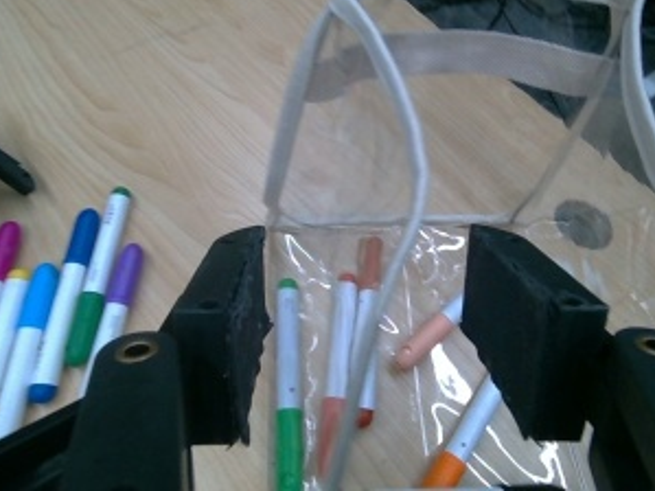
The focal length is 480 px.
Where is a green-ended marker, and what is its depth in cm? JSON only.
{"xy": [88, 307], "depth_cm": 30.7}
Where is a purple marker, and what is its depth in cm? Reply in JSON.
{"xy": [5, 244], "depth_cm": 32.4}
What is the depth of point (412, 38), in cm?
27.1
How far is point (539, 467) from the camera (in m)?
0.298
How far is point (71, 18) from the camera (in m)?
0.473
